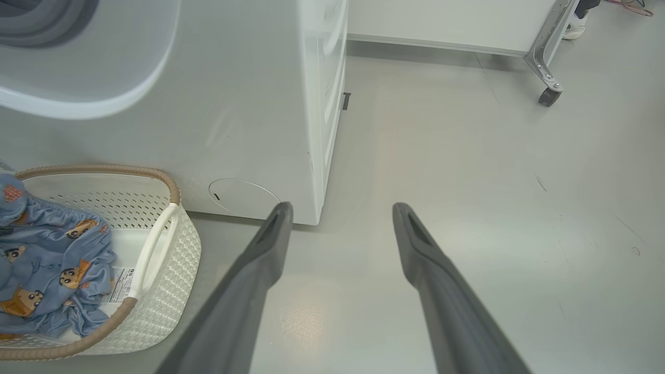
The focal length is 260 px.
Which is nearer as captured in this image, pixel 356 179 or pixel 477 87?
pixel 356 179

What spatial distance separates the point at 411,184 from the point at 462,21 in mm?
584

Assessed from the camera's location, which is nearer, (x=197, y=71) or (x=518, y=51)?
(x=197, y=71)

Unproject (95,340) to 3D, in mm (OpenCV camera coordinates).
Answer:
(-211, 119, 217)

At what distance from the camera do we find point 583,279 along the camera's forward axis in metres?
0.397

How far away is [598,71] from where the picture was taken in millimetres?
848

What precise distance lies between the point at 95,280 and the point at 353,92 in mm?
705

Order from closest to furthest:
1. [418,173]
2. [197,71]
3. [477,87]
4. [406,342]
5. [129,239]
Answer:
[197,71]
[406,342]
[129,239]
[418,173]
[477,87]

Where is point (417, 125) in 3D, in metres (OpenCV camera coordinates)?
(0.215, -0.204, 0.642)

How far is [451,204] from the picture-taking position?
487mm

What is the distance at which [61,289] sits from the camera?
31.8 centimetres

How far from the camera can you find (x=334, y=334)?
0.347 metres

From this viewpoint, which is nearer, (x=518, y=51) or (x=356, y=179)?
(x=356, y=179)

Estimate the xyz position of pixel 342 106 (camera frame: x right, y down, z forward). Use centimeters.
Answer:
(2.7, -27.4, 69.6)

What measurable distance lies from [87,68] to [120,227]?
26.4 centimetres

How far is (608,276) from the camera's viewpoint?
15.66 inches

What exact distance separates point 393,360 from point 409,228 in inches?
11.90

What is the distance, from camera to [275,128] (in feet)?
0.870

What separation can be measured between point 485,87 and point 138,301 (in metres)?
0.946

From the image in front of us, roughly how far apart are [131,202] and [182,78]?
0.803ft

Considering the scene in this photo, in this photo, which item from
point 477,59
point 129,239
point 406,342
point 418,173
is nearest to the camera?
point 406,342

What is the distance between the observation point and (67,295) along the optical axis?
0.319 metres

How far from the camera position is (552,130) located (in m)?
0.636
